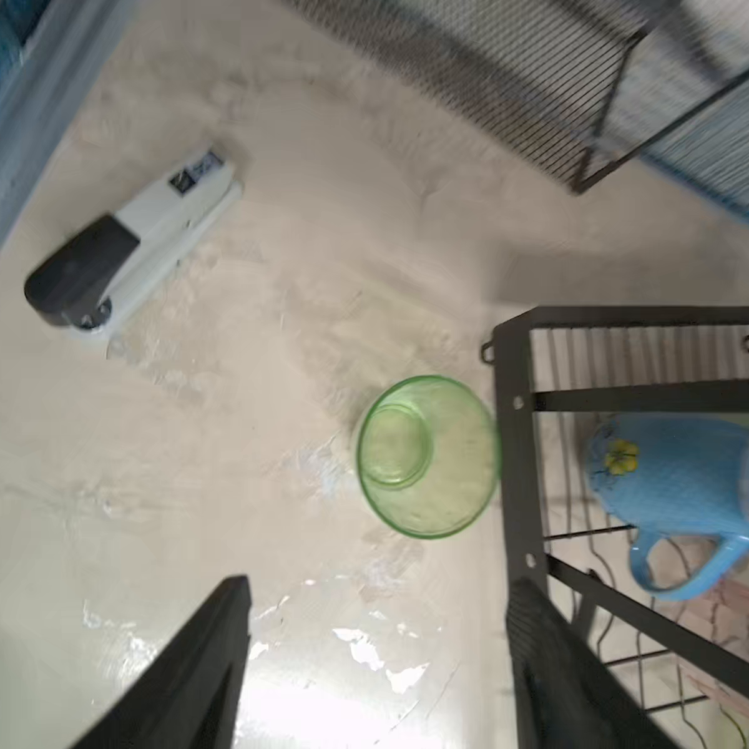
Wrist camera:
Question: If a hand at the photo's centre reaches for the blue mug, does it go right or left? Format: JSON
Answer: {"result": "right"}

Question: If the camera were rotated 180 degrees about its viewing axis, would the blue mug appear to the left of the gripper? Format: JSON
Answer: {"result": "yes"}

